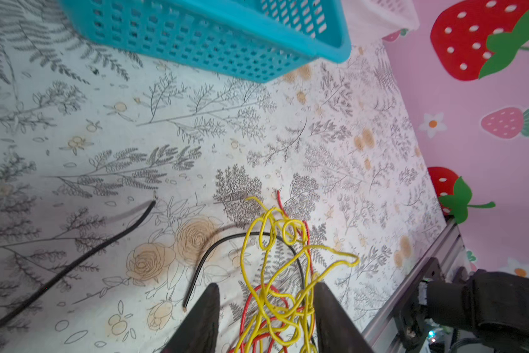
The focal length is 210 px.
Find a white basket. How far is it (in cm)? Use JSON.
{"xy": [390, 17], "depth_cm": 31.7}
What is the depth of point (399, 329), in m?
0.32
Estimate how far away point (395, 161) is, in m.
0.46
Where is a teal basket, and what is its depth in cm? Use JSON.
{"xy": [249, 26], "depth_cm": 14.3}
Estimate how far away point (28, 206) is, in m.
0.14
